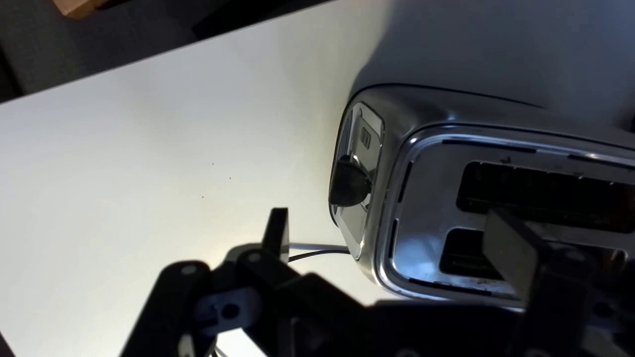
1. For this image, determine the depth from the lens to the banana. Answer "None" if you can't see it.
None
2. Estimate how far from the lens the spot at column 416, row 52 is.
40.0cm
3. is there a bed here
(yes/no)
No
